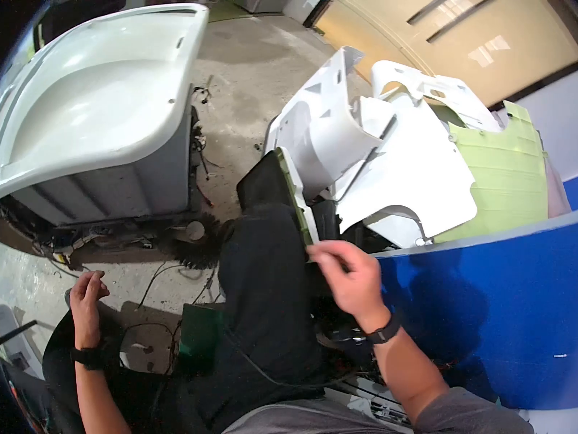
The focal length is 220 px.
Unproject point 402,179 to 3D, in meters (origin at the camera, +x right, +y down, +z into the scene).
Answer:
(0.256, -0.088, 0.459)

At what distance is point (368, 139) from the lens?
47.0cm

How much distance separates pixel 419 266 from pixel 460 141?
30.6cm

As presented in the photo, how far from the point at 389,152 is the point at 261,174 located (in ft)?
1.286

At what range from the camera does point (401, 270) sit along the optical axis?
1.613 feet

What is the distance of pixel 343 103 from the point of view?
46.8 cm

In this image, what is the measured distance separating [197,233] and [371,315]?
0.552 metres

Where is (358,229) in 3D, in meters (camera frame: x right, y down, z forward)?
(0.195, 0.035, 0.606)

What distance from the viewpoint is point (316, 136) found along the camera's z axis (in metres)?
0.553

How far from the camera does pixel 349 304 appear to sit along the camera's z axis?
0.267m

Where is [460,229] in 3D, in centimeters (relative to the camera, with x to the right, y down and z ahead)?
(41.0, 2.5, 41.9)

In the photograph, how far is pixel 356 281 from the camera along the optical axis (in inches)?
10.30

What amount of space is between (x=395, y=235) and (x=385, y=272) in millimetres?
111

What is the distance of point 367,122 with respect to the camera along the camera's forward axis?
564mm

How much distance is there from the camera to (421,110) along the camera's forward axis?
0.451 m

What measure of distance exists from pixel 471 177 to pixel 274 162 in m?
0.526

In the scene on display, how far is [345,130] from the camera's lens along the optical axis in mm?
470
